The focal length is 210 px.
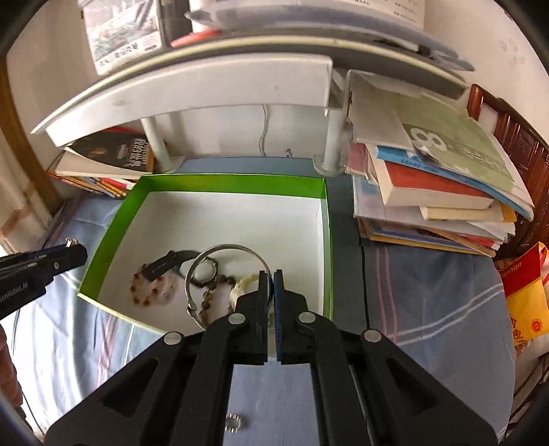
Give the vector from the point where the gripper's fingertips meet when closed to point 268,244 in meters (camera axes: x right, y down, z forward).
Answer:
(-0.006, -0.008, 0.156)

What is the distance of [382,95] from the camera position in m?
0.198

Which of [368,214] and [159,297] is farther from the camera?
[159,297]

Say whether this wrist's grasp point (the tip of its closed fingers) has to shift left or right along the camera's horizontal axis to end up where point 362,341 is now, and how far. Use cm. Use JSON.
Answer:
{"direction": "right", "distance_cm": 3.2}

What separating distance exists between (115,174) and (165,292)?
0.247 metres

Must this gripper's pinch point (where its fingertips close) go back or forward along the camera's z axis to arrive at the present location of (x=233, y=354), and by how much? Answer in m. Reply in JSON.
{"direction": "back", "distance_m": 0.064}

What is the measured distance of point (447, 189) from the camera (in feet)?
0.520

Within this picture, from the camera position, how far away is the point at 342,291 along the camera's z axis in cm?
23.6

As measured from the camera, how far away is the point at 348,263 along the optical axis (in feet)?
0.847

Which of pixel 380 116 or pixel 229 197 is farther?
pixel 229 197

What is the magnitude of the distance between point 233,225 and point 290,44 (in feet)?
0.842

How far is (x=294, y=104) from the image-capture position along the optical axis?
0.095 m

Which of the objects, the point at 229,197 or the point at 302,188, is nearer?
the point at 302,188

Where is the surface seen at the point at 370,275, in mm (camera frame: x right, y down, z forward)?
(126, 67, 244)

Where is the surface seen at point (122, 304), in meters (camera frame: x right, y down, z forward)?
(-0.209, 0.114, 0.225)

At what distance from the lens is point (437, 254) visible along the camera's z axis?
0.243 m

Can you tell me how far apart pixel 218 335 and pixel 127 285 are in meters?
0.259

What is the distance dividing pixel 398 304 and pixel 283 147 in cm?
37.4

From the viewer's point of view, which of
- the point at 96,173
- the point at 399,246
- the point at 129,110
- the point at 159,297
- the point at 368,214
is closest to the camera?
the point at 129,110

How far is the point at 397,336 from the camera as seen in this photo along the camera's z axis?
0.191 m

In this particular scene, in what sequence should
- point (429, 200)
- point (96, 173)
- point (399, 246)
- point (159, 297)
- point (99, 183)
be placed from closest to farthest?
1. point (429, 200)
2. point (159, 297)
3. point (399, 246)
4. point (96, 173)
5. point (99, 183)

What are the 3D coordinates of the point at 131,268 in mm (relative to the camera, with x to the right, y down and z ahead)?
(-205, 67, 256)

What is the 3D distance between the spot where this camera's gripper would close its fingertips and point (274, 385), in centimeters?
14.1

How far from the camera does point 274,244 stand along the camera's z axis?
0.285 meters

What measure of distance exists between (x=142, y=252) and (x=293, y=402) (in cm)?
28.6

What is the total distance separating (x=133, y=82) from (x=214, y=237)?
0.772 feet

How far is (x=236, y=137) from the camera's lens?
431mm
